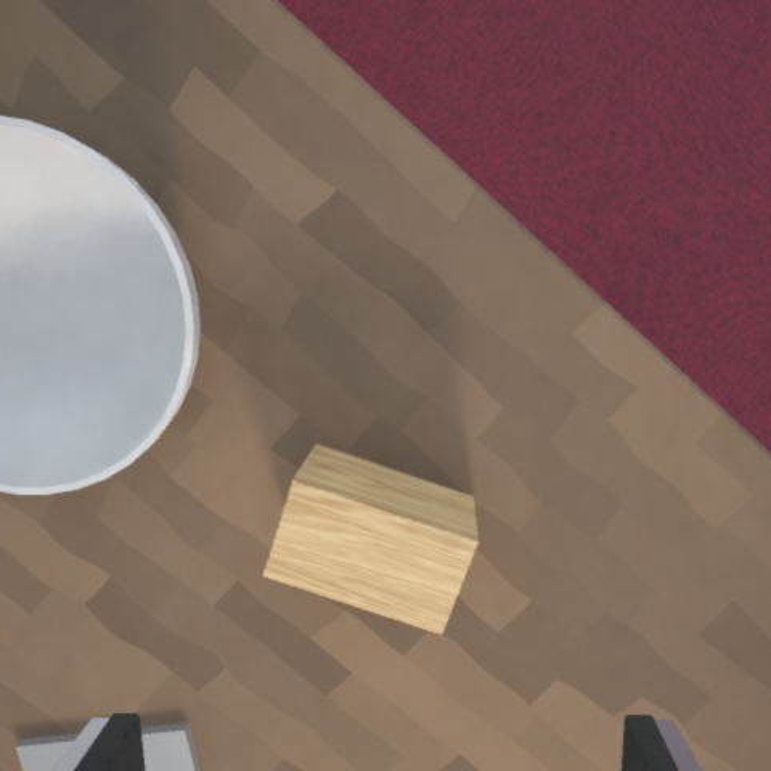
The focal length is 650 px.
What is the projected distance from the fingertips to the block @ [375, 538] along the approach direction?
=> 11.1 centimetres
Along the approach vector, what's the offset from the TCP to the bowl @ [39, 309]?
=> 15.8 centimetres
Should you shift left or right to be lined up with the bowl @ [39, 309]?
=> Left
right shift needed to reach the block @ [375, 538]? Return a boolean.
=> False
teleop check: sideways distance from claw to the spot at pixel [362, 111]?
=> Left: 1.8 centimetres
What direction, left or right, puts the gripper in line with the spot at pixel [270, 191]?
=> Left
